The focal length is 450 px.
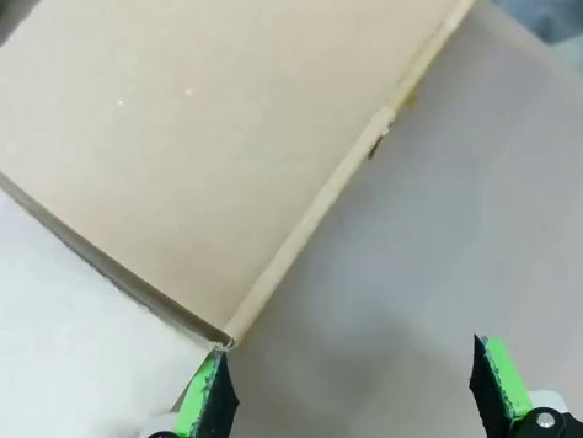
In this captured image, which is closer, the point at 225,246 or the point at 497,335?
the point at 225,246

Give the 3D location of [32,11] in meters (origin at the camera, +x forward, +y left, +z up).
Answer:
(0.156, 0.112, 0.090)

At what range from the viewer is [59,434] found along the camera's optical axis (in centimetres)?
12.6

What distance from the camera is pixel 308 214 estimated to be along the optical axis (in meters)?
0.143

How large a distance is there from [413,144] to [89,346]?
0.691 ft

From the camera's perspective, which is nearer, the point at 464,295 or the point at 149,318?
the point at 149,318

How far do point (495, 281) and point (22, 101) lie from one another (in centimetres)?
26.2

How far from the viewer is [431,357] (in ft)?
0.795

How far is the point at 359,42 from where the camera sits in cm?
15.0

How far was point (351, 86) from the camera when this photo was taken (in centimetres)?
14.8

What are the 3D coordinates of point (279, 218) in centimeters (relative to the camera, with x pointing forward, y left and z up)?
(14.0, 0.4, 0.0)

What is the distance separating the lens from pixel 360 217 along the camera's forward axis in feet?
0.838

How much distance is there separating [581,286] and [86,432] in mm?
290

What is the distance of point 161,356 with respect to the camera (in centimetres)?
13.4

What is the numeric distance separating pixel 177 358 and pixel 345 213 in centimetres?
14.6

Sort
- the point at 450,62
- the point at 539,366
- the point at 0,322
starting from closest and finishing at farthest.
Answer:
1. the point at 0,322
2. the point at 539,366
3. the point at 450,62

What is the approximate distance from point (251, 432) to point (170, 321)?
0.132 metres

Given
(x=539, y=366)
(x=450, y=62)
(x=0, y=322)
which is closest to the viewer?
(x=0, y=322)

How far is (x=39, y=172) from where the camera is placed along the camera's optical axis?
0.140 meters

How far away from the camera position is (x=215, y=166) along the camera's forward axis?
5.47 inches

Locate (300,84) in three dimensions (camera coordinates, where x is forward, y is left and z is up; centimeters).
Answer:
(14.5, -0.3, 4.5)

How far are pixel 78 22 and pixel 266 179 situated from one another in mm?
102
